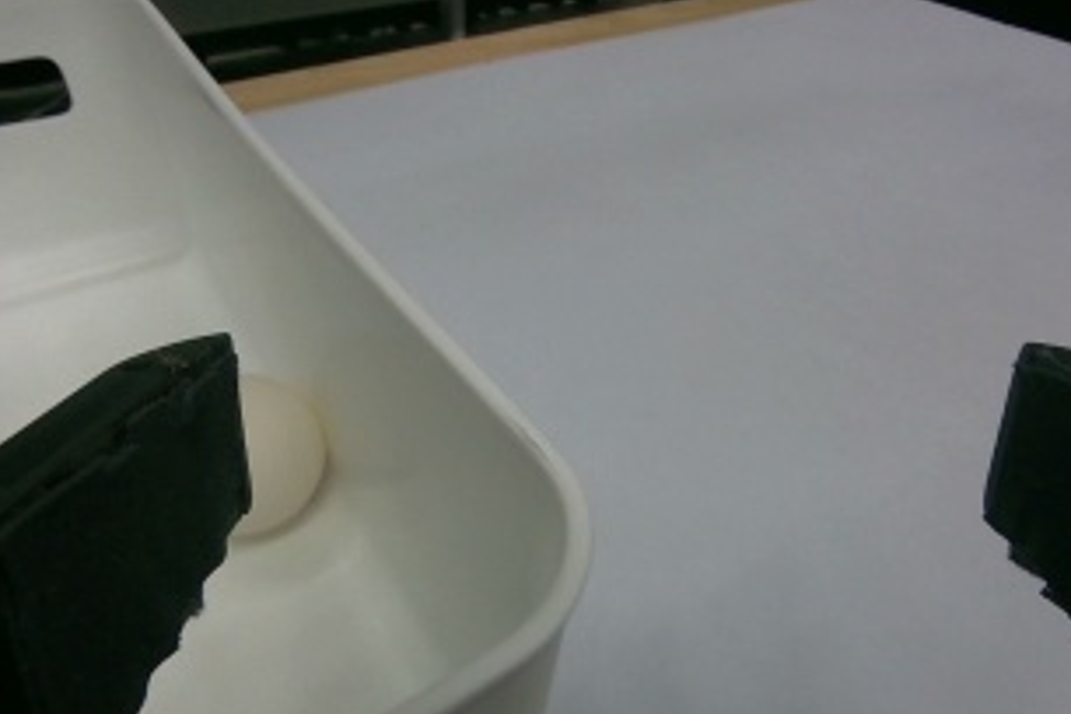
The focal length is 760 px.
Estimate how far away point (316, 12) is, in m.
1.713
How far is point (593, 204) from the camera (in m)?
0.347
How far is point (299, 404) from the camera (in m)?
0.199
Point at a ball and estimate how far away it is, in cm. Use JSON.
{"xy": [281, 453], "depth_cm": 19.2}
